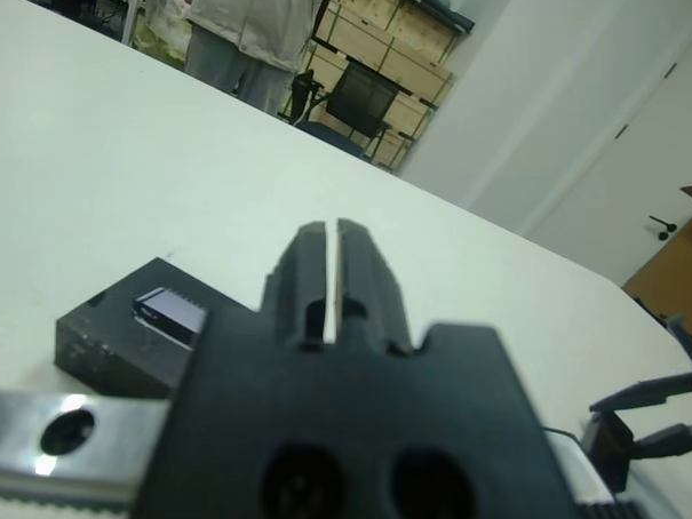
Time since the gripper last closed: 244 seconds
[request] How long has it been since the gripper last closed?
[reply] It has been 244 seconds since the gripper last closed.
[request] What's the distance from my viewpoint to the spot at pixel <612, 48>, in feet? Format: JSON
[reply] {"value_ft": 5.9}
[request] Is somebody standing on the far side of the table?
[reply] Yes, someone is.
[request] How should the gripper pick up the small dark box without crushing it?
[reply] Close the jaws gently on two opposite sides of the box and stop once it is held firmly.
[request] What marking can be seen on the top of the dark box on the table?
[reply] It has a picture of a light-coloured, rectangular device with a dark edge.
